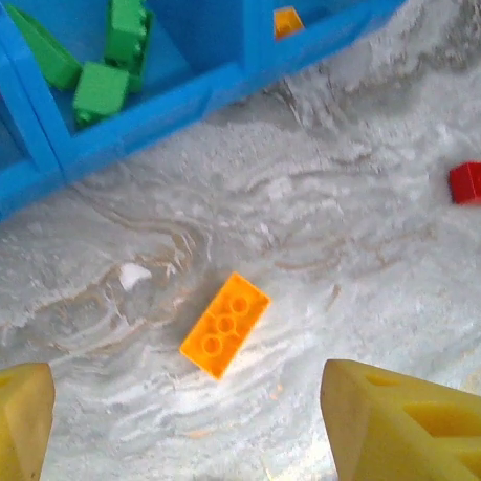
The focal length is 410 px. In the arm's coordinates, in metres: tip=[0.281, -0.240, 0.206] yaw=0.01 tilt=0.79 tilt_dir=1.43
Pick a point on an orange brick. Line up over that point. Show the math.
Orange brick: pixel (225, 325)
Spot straight below the gripper: (143, 376)
Gap right in the picture ≈ 0.052 m
Gap up in the picture ≈ 0.031 m
Picture right, in the arm's axes = (cos(yaw), sin(yaw)) = (cos(0.01), sin(0.01)) = (1.000, 0.010)
Picture up, in the arm's axes = (-sin(yaw), cos(yaw)) = (-0.010, 1.000)
Move = gap right · picture right + gap up · picture up = 0.052 · (1.000, 0.010) + 0.031 · (-0.010, 1.000) = (0.052, 0.032) m
New position = tip + move = (0.281, -0.240) + (0.052, 0.032) = (0.333, -0.208) m
Distance to move = √(0.052² + 0.032²) = 0.061 m
Already lined up (within 0.02 m)? 0.061 ≥ 0.02, so no
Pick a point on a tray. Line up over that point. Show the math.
Tray: pixel (154, 114)
Spot straight below the gripper: (143, 376)
Gap right in the picture ≈ 0.000 m
Gap up in the picture ≈ 0.159 m
Picture right, in the arm's axes = (cos(yaw), sin(yaw)) = (cos(0.01), sin(0.01)) = (1.000, 0.010)
Picture up, in the arm's axes = (-sin(yaw), cos(yaw)) = (-0.010, 1.000)
Move = gap right · picture right + gap up · picture up = 0.000 · (1.000, 0.010) + 0.159 · (-0.010, 1.000) = (-0.002, 0.159) m
New position = tip + move = (0.281, -0.240) + (-0.002, 0.159) = (0.279, -0.081) m
Distance to move = √((-0.002)² + 0.159²) = 0.159 m
Already lined up (within 0.02 m)? 0.159 ≥ 0.02, so no
